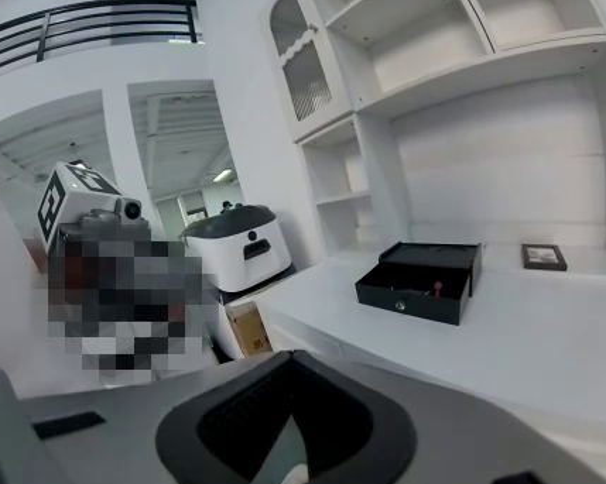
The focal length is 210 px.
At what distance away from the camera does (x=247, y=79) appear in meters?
1.271

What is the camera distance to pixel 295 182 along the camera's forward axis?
4.158ft

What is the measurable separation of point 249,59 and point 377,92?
3.481ft

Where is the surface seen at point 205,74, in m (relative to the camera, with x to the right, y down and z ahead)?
(-0.858, -1.528, 1.547)

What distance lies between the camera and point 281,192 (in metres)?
1.409

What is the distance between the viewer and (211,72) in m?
1.583

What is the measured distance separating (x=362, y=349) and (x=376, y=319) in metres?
0.092

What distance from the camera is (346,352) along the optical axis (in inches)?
15.55

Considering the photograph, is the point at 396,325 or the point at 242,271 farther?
the point at 242,271

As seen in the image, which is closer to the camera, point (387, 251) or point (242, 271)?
point (387, 251)

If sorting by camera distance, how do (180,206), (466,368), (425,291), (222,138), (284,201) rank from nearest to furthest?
(466,368) → (425,291) → (284,201) → (222,138) → (180,206)

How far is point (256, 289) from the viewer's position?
1100 mm

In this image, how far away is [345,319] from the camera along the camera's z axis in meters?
0.462

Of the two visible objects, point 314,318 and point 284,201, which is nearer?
point 314,318

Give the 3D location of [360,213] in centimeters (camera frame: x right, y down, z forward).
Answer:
(26.6, -13.1, 96.6)

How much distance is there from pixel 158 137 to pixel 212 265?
8.966 feet

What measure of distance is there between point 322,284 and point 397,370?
1.279 feet

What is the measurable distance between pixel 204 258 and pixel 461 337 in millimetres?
1083

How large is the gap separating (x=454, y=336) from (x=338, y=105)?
674mm

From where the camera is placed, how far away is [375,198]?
0.645m

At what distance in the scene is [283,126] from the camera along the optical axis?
3.876ft

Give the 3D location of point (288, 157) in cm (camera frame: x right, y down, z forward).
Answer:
(-8.2, -51.1, 124.2)

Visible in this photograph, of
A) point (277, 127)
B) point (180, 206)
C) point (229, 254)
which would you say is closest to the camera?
point (229, 254)
